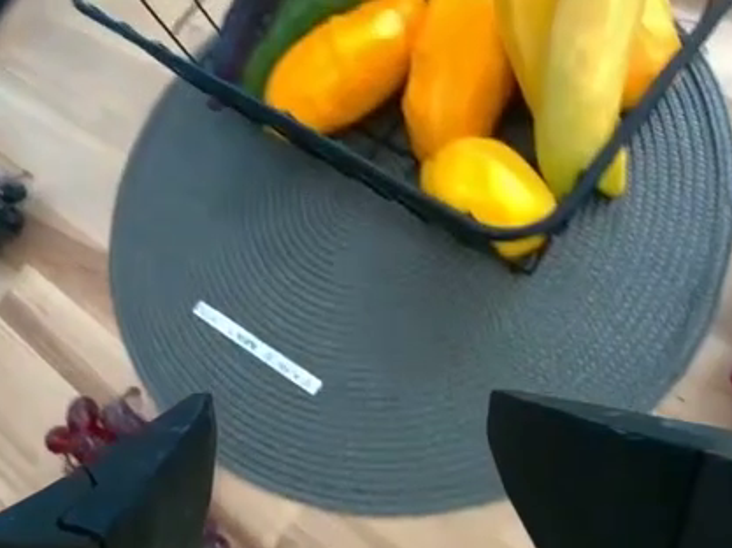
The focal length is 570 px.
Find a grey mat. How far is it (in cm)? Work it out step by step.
Pixel: (434, 352)
Opposite edges: (112, 306), (724, 277)
Apparent size = √((724 - 112)² + (306 - 277)²) = 613 px
Actual size ≈ 35.2 cm
Distance = focal length · actual size / apparent size = 570 · 35.2 / 613 = 32.7 cm
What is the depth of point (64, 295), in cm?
40.6
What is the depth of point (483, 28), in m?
0.283
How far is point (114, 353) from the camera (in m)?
0.378
